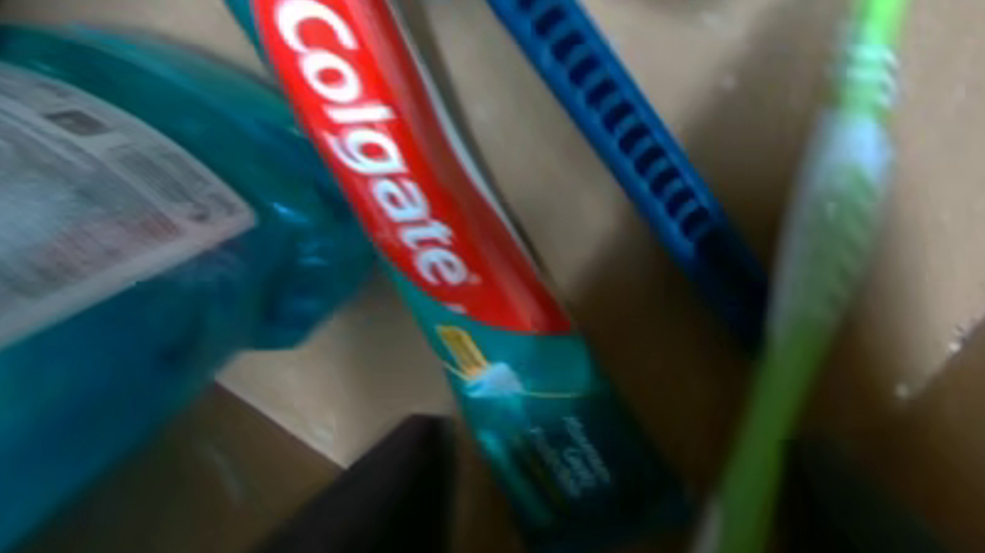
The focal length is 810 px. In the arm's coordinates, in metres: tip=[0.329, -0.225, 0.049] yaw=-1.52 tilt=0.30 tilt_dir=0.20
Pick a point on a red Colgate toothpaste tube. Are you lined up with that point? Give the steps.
Red Colgate toothpaste tube: at (591, 485)
Spot straight below the gripper: (620, 310)
Gap right in the image ≈ -0.004 m
Gap up in the image ≈ -0.024 m
Image right, in the arm's axes = (cos(yaw), sin(yaw)) = (cos(-1.52), sin(-1.52)) = (0.051, -0.999)
Image up, in the arm's axes = (-sin(yaw), cos(yaw)) = (0.999, 0.051)
Move = gap right × image right + gap up × image up = -0.004 × (0.051, -0.999) + (-0.024) × (0.999, 0.051) = (-0.024, 0.003) m
Goal = tip + move = (0.329, -0.225) + (-0.024, 0.003) = (0.305, -0.222) m
Distance to move = √((-0.024)² + 0.003²) = 0.024 m
Lined up (within 0.02 m)? 0.024 ≥ 0.02, so no
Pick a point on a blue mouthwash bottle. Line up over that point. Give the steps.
Blue mouthwash bottle: at (92, 233)
Spot straight below the gripper: (620, 310)
Gap right in the image ≈ -0.054 m
Gap up in the image ≈ 0.029 m
Image right, in the arm's axes = (cos(yaw), sin(yaw)) = (cos(-1.52), sin(-1.52)) = (0.051, -0.999)
Image up, in the arm's axes = (-sin(yaw), cos(yaw)) = (0.999, 0.051)
Move = gap right × image right + gap up × image up = -0.054 × (0.051, -0.999) + 0.029 × (0.999, 0.051) = (0.026, 0.055) m
Goal = tip + move = (0.329, -0.225) + (0.026, 0.055) = (0.355, -0.170) m
Distance to move = √(0.026² + 0.055²) = 0.061 m
Lined up before moving (within 0.02 m)? 0.061 ≥ 0.02, so no
